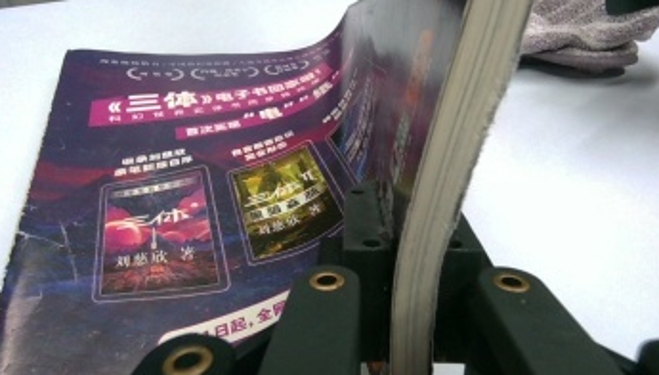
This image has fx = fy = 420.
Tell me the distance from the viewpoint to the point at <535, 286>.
Along the camera's viewing axis, the point at <535, 286> is 2.7 inches out.
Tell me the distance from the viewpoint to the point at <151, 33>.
Along the camera's viewing axis, the point at <151, 33> is 12.6 inches out.
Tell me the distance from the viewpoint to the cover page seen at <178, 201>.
Along the camera's viewing axis, the cover page seen at <178, 201> is 6.8 inches out.
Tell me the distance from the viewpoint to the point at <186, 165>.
Along the camera's viewing axis, the point at <186, 165> is 7.5 inches out.
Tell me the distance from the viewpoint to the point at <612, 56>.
Along the camera's viewing axis, the point at <612, 56> is 11.1 inches out.
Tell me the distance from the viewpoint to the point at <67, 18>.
Along the camera's viewing axis, the point at <67, 18> is 13.2 inches out.
